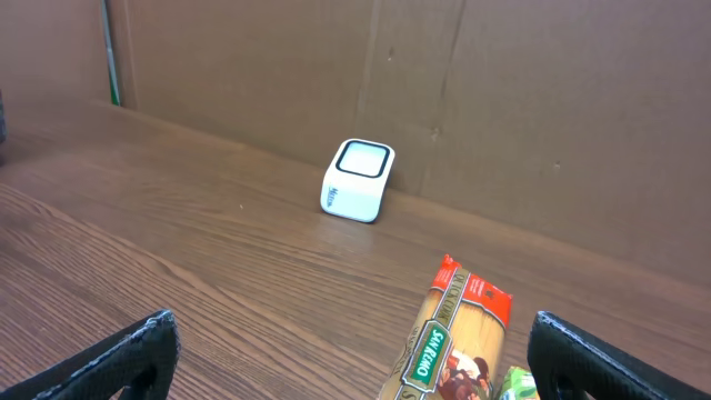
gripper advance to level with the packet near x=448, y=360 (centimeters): 13
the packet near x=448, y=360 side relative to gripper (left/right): right
